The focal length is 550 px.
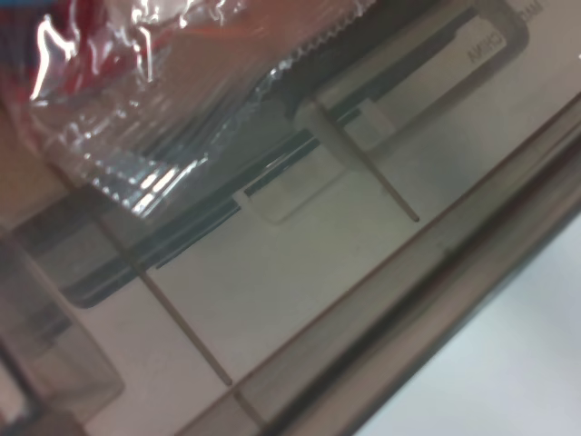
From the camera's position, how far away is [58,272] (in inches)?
5.01

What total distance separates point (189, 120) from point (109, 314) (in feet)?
0.18

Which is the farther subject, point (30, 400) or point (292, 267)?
point (292, 267)

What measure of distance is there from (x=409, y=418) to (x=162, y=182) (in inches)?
3.53

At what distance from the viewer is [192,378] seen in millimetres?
126

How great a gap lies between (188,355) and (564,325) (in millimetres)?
98

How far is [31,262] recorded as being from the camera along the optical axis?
4.98 inches

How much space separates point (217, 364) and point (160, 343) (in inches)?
0.54

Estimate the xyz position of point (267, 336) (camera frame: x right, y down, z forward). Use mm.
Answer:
(-5, 26, 131)

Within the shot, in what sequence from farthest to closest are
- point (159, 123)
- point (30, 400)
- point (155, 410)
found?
1. point (155, 410)
2. point (159, 123)
3. point (30, 400)

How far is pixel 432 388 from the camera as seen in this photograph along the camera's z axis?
141mm

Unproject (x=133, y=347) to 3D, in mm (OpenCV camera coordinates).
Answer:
(-35, 27, 125)

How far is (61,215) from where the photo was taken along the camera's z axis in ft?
0.43

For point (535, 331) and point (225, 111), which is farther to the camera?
point (535, 331)

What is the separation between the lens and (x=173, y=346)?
12.7 cm

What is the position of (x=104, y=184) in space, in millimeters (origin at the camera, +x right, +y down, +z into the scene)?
(-28, -6, 85)

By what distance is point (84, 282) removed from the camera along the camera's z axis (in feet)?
0.42

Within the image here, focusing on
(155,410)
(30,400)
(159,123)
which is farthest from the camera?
(155,410)

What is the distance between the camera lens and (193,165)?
0.293 ft

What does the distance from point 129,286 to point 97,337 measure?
0.51 inches

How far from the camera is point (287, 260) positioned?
5.42 inches

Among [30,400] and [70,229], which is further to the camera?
[70,229]
